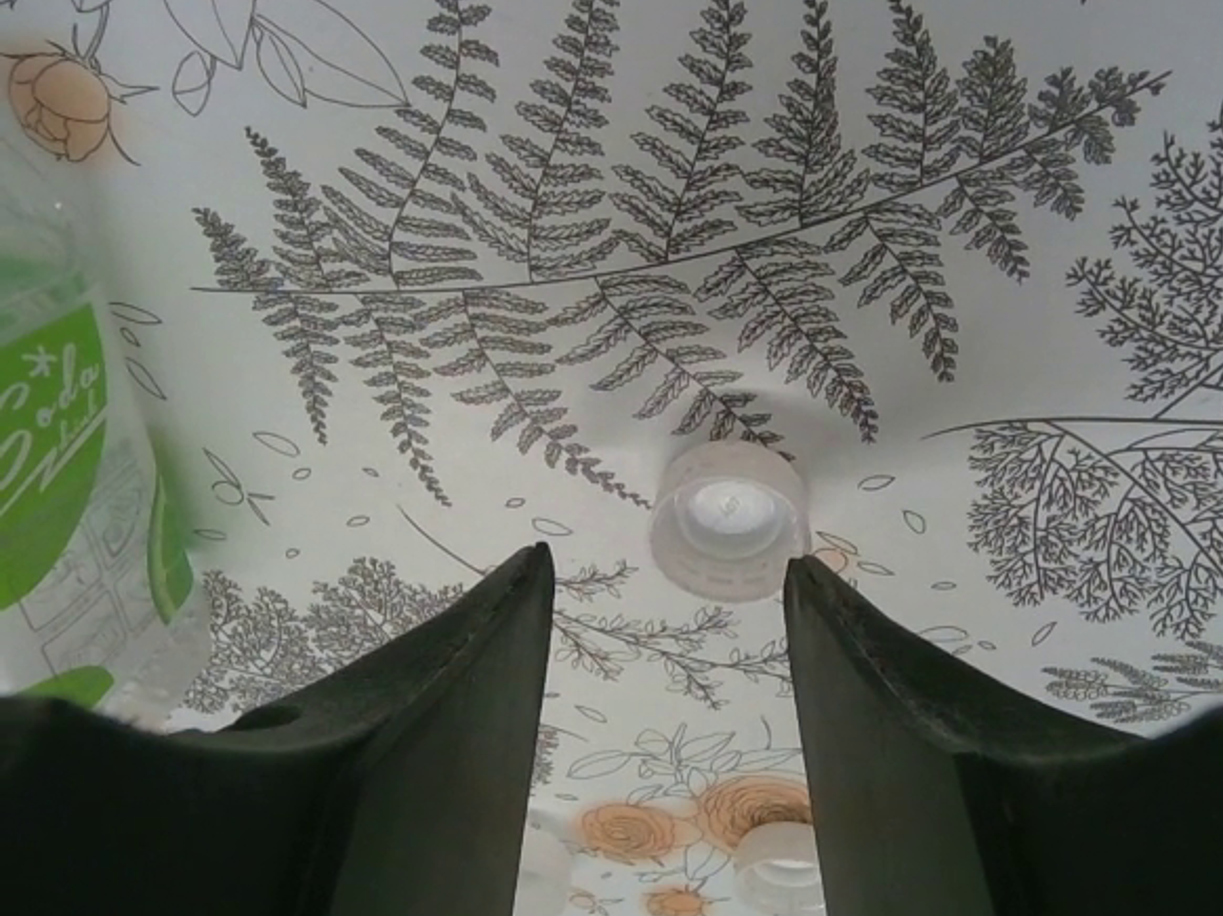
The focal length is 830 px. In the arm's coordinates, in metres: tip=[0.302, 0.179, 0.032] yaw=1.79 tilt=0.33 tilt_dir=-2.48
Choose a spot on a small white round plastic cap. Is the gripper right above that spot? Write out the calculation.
Small white round plastic cap: at (778, 868)
Spot straight below the gripper: (677, 525)
Offset right in the picture ≈ 0.029 m
Offset up in the picture ≈ -0.120 m
Picture right, in the arm's axes = (cos(yaw), sin(yaw)) = (cos(1.79), sin(1.79)) = (-0.217, 0.976)
Picture up, in the arm's axes = (-sin(yaw), cos(yaw)) = (-0.976, -0.217)
Move = offset right * picture right + offset up * picture up = 0.029 * (-0.217, 0.976) + (-0.120) * (-0.976, -0.217) = (0.111, 0.054) m
Target = tip + move = (0.302, 0.179) + (0.111, 0.054) = (0.413, 0.233) m
Distance to move = sqrt(0.111^2 + 0.054^2) = 0.123 m
Lined up (within 0.02 m)? 0.123 >= 0.02, so no
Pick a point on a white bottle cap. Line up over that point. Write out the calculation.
White bottle cap: at (730, 511)
Spot straight below the gripper: (677, 525)
Offset right in the picture ≈ 0.010 m
Offset up in the picture ≈ 0.003 m
Picture right, in the arm's axes = (cos(yaw), sin(yaw)) = (cos(1.79), sin(1.79)) = (-0.217, 0.976)
Picture up, in the arm's axes = (-sin(yaw), cos(yaw)) = (-0.976, -0.217)
Move = offset right * picture right + offset up * picture up = 0.010 * (-0.217, 0.976) + 0.003 * (-0.976, -0.217) = (-0.005, 0.009) m
Target = tip + move = (0.302, 0.179) + (-0.005, 0.009) = (0.297, 0.188) m
Distance to move = sqrt((-0.005)^2 + 0.009^2) = 0.010 m
Lined up before the move (within 0.02 m)? 0.010 < 0.02, so yes
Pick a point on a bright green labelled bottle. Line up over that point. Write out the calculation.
Bright green labelled bottle: at (106, 631)
Spot straight below the gripper: (677, 525)
Offset right in the picture ≈ -0.105 m
Offset up in the picture ≈ -0.016 m
Picture right, in the arm's axes = (cos(yaw), sin(yaw)) = (cos(1.79), sin(1.79)) = (-0.217, 0.976)
Picture up, in the arm's axes = (-sin(yaw), cos(yaw)) = (-0.976, -0.217)
Move = offset right * picture right + offset up * picture up = -0.105 * (-0.217, 0.976) + (-0.016) * (-0.976, -0.217) = (0.038, -0.099) m
Target = tip + move = (0.302, 0.179) + (0.038, -0.099) = (0.340, 0.080) m
Distance to move = sqrt(0.038^2 + (-0.099)^2) = 0.106 m
Lined up before the move (within 0.02 m)? 0.106 >= 0.02, so no
